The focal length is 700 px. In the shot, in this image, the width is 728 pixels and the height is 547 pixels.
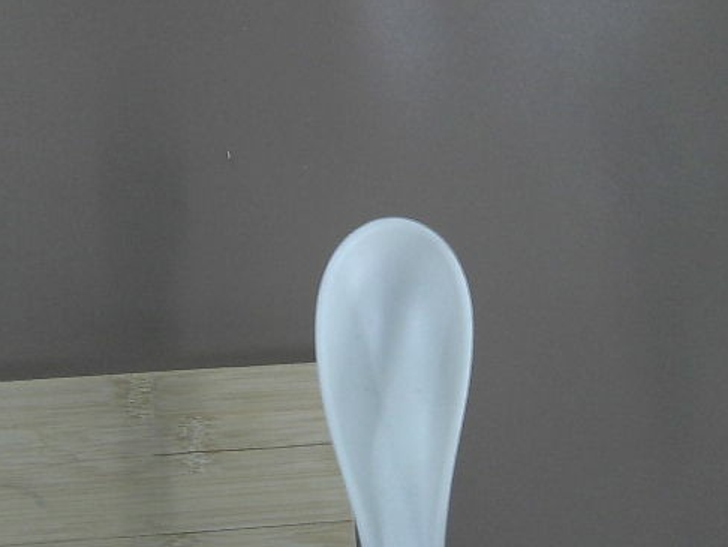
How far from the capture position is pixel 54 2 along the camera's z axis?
0.339m

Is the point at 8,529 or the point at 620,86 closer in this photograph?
the point at 8,529

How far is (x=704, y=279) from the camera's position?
0.324 metres

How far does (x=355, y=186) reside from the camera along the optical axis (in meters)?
0.326

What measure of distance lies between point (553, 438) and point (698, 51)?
20.8cm

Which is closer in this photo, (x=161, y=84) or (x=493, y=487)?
(x=493, y=487)

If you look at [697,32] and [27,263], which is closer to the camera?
[27,263]

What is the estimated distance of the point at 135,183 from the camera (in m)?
0.320

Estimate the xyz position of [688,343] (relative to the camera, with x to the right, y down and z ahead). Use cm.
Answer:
(14.7, 3.2, 31.7)

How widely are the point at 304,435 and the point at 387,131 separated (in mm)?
147

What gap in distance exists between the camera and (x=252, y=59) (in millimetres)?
338

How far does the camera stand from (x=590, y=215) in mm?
329

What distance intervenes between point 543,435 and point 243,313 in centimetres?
14.2

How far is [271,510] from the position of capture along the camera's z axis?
0.275 m

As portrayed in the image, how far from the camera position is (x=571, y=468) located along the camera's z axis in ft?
0.988

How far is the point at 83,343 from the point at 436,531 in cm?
20.5

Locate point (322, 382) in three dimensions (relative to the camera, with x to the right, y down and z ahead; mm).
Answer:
(-10, 27, 172)

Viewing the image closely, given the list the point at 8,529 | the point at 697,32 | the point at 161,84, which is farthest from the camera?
the point at 697,32

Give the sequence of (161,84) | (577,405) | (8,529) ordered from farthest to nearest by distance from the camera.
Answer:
(161,84)
(577,405)
(8,529)

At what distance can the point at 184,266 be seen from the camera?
0.312 m

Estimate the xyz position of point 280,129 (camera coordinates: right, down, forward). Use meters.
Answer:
(-0.039, -0.068, 0.330)

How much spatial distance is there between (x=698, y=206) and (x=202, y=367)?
0.242m

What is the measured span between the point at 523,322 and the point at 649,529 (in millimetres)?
102
